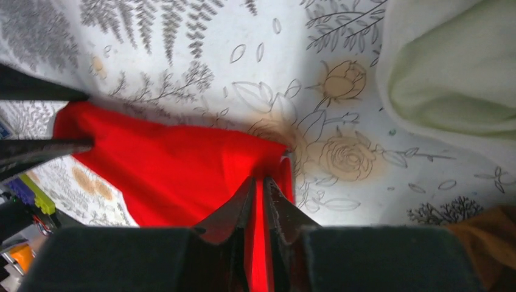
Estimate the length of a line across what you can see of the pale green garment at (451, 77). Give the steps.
Real size ≈ 4.0 cm
Edge pixels: (451, 18), (451, 131)
Size in pixels = 131 − 18 = 113 px
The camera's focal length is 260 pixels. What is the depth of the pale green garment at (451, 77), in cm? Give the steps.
Distance from the camera = focal length × real size / size in pixels = 260 × 4.0 / 113 = 9.2 cm
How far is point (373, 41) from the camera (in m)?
0.104
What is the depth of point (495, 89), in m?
0.084
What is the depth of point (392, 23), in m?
0.091
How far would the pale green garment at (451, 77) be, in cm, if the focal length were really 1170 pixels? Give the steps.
Distance from the camera = focal length × real size / size in pixels = 1170 × 4.0 / 113 = 41.4 cm
